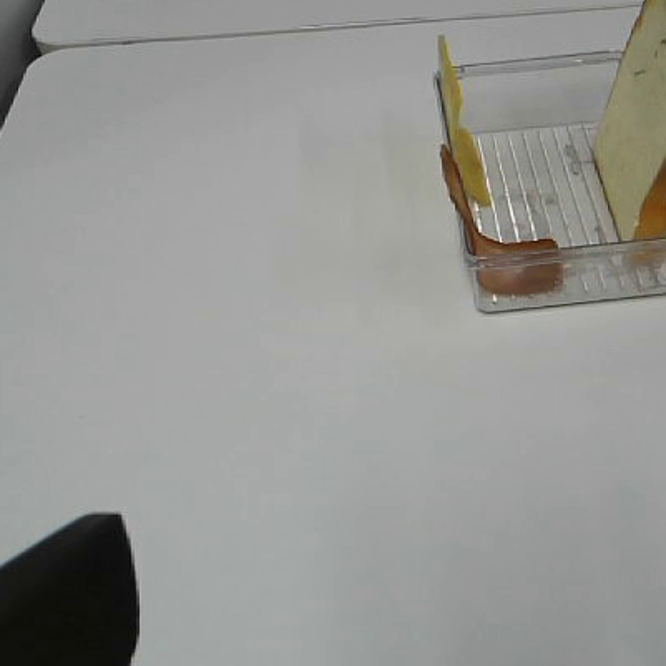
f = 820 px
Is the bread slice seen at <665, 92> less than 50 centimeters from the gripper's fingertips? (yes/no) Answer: yes
